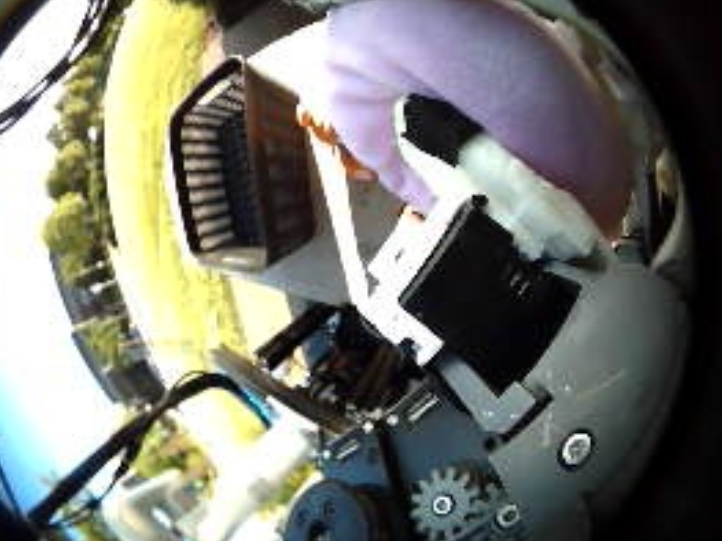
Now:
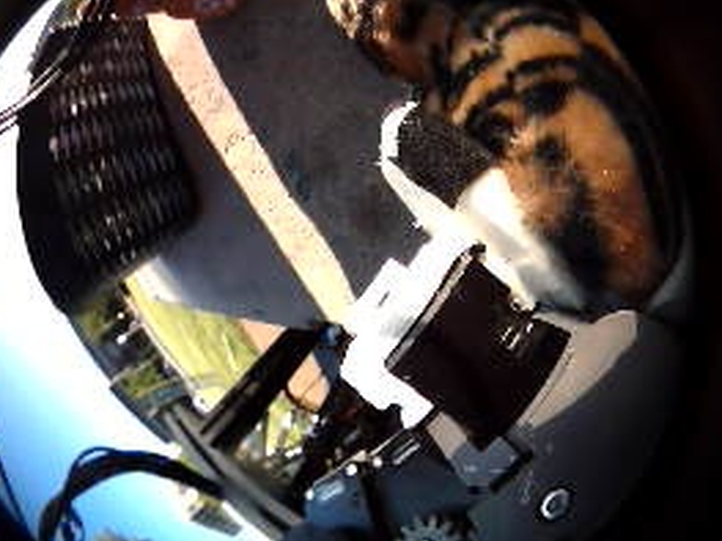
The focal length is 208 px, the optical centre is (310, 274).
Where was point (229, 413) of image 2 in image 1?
[274, 345]
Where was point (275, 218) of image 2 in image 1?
[344, 258]
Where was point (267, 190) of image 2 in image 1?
[346, 248]
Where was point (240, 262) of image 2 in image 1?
[315, 267]
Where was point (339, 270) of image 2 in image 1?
[361, 283]
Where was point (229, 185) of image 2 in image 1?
[328, 238]
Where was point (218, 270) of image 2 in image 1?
[296, 266]
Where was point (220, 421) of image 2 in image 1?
[269, 349]
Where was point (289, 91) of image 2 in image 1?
[368, 225]
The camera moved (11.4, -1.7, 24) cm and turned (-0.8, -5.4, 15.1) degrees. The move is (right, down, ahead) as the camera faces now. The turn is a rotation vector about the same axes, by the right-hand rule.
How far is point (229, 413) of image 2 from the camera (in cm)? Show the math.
Match in image 1: (274, 345)
Lens distortion: too large to triangulate
Estimated depth ≈ 23.8 cm
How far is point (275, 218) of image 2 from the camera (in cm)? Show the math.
Match in image 1: (344, 258)
Lens distortion: small
Without the rotation = (344, 258) rotated by (0.8, 5.4, -15.1) degrees = (358, 244)
Shift in x = 358 - 275 = 83 px
Pixels from centre = 358 - 310 = 48 px
Depth = (focal length * move right - pixels from centre * move ahead) / shift = (208 * 11.4 - 48 * 24) / 83 = (2371.2 - 1152) / 83 = 1219.2 / 83 = 14.7 cm
